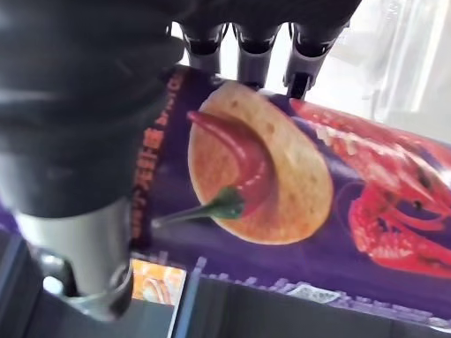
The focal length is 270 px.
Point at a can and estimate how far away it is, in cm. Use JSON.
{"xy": [296, 199], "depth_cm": 8.8}
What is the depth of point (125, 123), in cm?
5.7
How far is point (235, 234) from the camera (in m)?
0.085
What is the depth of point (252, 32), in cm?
9.6
